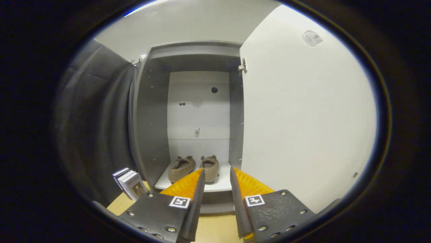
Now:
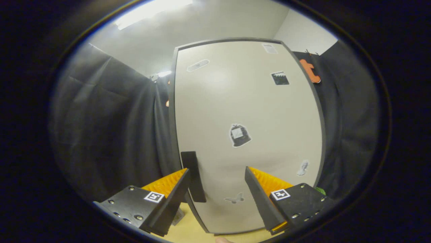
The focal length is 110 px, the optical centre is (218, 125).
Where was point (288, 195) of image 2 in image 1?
on the gripper
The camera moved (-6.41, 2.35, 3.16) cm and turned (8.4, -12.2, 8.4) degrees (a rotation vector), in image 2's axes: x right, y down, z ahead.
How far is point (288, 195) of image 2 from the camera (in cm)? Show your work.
Same point in image 1: it moves with the camera, so can't triangulate
Estimated depth ~ 6.5 cm
